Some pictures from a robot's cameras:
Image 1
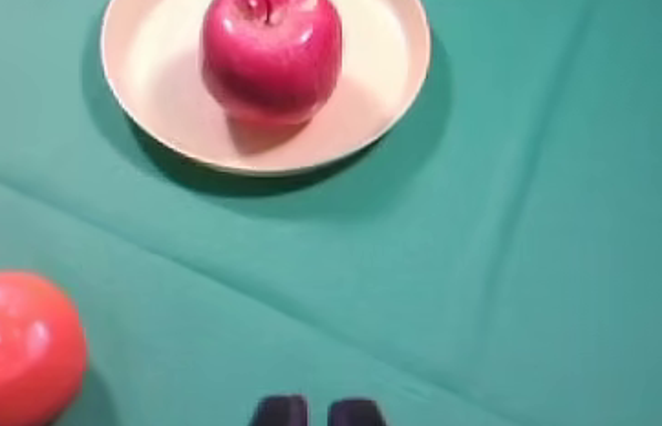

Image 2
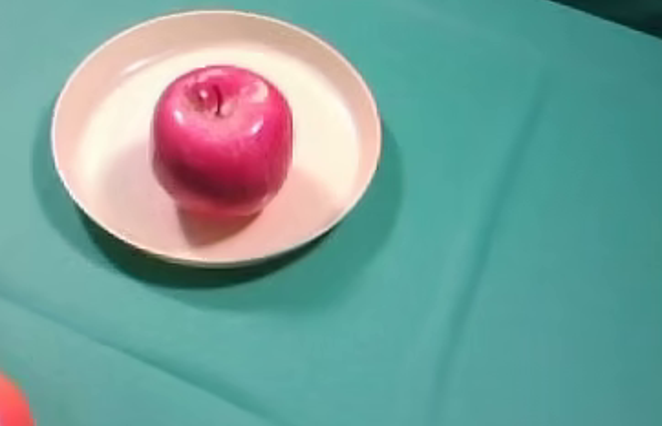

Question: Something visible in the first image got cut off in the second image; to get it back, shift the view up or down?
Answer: down

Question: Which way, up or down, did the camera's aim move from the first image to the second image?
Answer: up

